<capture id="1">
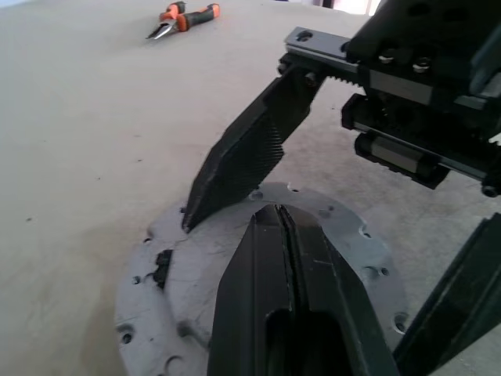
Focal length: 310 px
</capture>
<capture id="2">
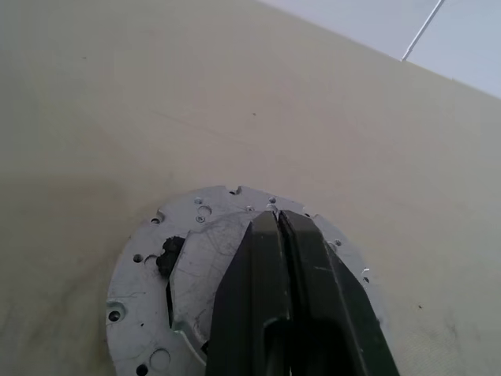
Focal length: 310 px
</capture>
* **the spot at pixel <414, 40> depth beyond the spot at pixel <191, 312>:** 0.404 m
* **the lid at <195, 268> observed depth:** 0.097 m
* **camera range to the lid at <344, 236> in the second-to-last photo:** 0.117 m
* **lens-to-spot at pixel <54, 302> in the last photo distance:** 0.114 m
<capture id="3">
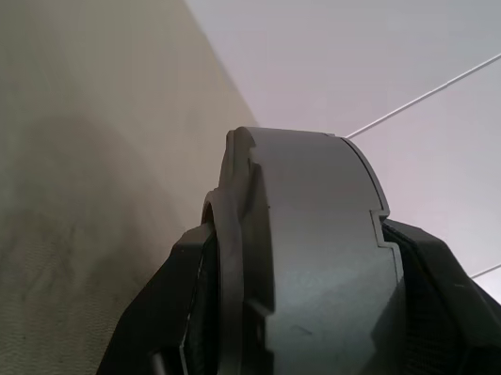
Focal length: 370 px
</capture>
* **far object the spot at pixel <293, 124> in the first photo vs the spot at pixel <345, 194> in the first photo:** The spot at pixel <345, 194> in the first photo
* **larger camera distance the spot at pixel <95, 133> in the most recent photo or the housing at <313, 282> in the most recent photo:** The spot at pixel <95, 133> in the most recent photo
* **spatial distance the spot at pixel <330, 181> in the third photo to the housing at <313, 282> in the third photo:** 0.025 m
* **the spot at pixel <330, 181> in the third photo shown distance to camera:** 0.083 m
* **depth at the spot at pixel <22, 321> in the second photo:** 0.108 m
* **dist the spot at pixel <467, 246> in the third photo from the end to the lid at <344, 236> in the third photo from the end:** 0.040 m
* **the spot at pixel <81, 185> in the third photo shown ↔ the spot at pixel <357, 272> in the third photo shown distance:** 0.107 m
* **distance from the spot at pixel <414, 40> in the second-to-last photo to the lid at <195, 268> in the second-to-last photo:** 0.548 m
